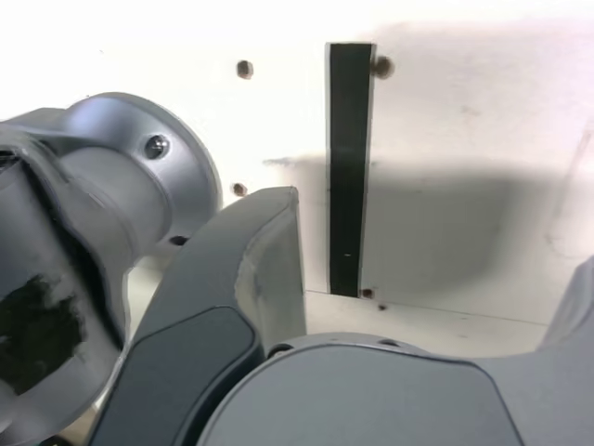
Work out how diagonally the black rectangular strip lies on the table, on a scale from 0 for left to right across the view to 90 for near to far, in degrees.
87 deg.
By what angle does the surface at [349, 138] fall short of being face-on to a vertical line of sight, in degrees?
0 deg.
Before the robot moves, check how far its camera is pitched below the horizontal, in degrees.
54 deg.
